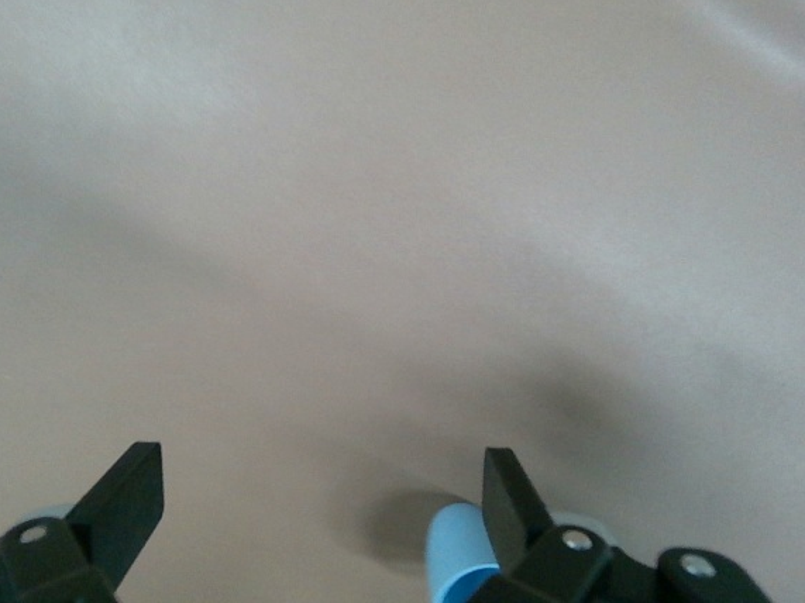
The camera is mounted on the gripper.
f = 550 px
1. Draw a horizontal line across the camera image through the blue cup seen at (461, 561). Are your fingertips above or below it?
above
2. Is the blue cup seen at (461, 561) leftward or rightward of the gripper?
right
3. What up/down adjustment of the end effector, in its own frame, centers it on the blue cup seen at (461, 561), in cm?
down by 15.6 cm
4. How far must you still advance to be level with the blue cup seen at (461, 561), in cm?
19.8 cm
